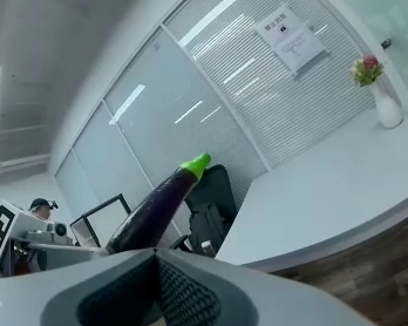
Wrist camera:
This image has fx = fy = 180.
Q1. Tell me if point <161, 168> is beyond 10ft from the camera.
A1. no

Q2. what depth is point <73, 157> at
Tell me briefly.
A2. Looks like 8.0ft.

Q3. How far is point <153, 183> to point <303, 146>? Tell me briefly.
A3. Roughly 4.9ft in a straight line.

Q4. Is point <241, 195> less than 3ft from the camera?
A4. no

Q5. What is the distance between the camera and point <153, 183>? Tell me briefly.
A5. 6.3ft or so.

